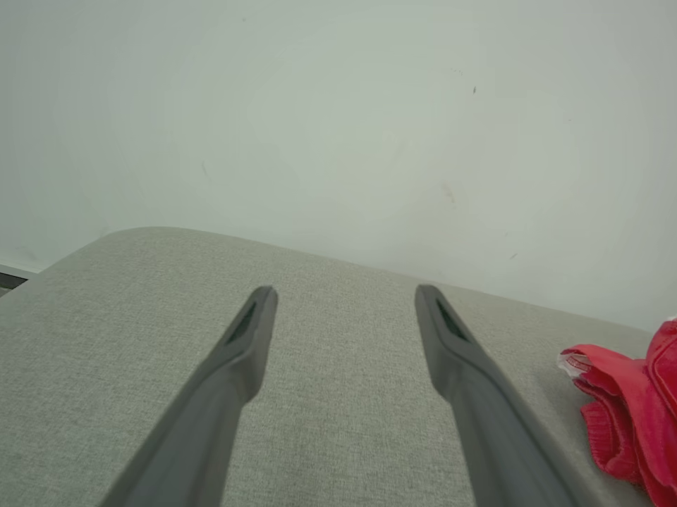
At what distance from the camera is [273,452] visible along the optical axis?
0.194 m

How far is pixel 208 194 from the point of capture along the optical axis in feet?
2.071

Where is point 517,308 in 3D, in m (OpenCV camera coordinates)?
(0.227, 0.070, 0.429)

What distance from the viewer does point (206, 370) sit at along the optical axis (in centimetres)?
7.3

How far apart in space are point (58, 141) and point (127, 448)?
65.8 centimetres

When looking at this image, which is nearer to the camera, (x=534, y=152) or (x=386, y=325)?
(x=386, y=325)

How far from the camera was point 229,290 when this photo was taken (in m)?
0.328

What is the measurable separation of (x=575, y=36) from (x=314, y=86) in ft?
1.317

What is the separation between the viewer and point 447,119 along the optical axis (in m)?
0.564

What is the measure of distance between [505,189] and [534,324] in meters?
0.289

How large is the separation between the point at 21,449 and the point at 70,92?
62.4 cm

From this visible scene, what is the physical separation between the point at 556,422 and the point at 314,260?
29.9 centimetres

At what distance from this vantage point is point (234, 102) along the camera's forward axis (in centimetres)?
56.9

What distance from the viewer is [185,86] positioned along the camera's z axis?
0.563m

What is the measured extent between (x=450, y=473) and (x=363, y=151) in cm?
49.4

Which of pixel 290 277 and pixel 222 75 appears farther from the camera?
pixel 222 75

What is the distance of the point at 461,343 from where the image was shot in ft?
0.258

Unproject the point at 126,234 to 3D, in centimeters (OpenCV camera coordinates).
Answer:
(-26.5, -2.4, 42.7)

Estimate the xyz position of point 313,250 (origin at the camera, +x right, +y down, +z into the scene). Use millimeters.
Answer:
(-48, -6, 662)

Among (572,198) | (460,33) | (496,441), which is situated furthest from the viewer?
(572,198)

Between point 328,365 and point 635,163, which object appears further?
point 635,163

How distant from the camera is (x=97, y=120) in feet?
1.940

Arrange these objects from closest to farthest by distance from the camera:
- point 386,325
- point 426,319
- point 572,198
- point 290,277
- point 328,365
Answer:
point 426,319 < point 328,365 < point 386,325 < point 290,277 < point 572,198
